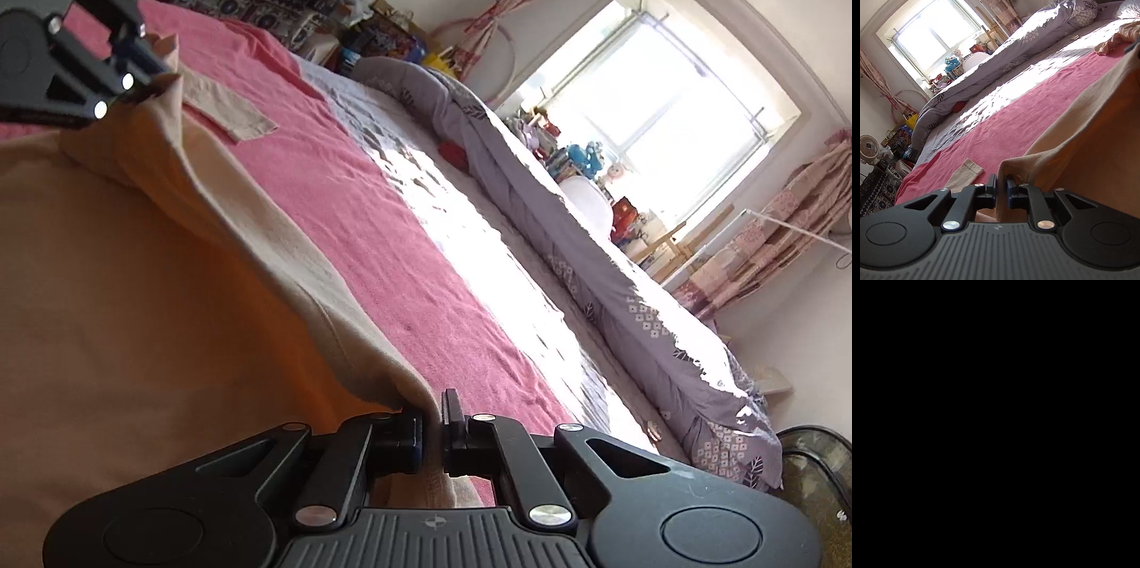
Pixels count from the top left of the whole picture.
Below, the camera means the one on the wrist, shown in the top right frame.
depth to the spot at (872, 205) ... 0.977 m
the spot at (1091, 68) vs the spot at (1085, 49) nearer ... the spot at (1091, 68)
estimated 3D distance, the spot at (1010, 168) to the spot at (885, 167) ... 1.635 m
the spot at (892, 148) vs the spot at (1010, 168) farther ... the spot at (892, 148)
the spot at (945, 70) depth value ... 2.752 m
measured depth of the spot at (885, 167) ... 1.291 m
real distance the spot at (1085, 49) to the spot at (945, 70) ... 2.767 m
